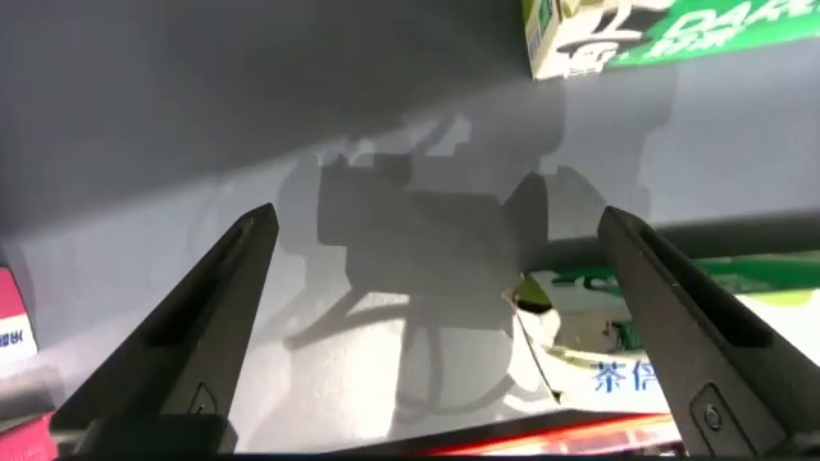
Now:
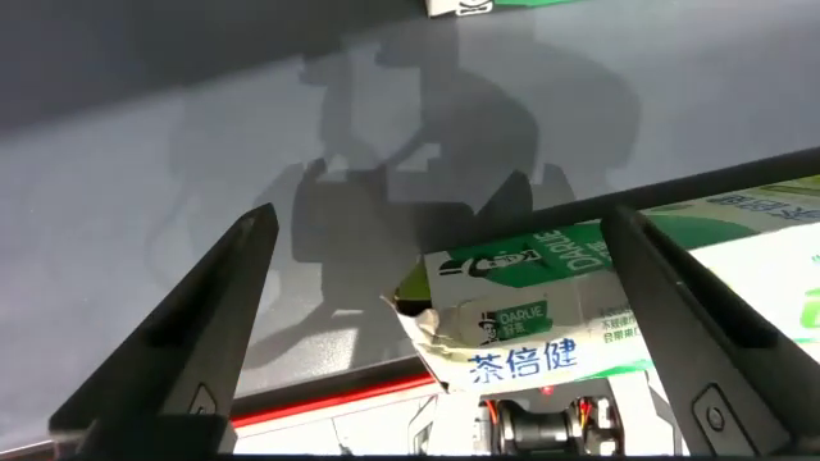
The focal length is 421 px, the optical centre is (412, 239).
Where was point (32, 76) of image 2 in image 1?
[149, 142]
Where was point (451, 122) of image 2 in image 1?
[553, 185]
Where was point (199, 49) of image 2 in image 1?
[300, 114]
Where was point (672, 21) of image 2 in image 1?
[802, 77]
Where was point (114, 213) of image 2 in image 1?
hidden
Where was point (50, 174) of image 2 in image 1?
[165, 234]
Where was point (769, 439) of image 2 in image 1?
on the gripper
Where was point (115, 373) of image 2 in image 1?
on the gripper
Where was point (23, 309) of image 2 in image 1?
hidden
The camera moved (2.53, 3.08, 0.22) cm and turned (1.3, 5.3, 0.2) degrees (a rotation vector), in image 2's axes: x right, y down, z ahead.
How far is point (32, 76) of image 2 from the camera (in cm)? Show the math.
Match in image 1: (149, 142)
Lens distortion: small
Without the rotation = (149, 142) rotated by (-1.3, -5.3, -0.2) degrees = (93, 147)
Shift in y = 147 − 76 = 71 px
Pixels from centre = 147 − 239 = -92 px
Depth = (focal length × move down − pixels from centre × move ahead) / shift = (421 × 3.08 − (-92) × 0.22) / 71 = (1296.68 − (-20.24)) / 71 = 1316.92 / 71 = 18.5 cm
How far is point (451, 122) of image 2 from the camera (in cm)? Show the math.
Match in image 1: (553, 185)
Lens distortion: small
Without the rotation = (553, 185) rotated by (-1.3, -5.3, -0.2) degrees = (510, 196)
Shift in y = 196 − 122 = 74 px
Pixels from centre = 196 − 239 = -43 px
Depth = (focal length × move down − pixels from centre × move ahead) / shift = (421 × 3.08 − (-43) × 0.22) / 74 = (1296.68 − (-9.46)) / 74 = 1306.14 / 74 = 17.7 cm
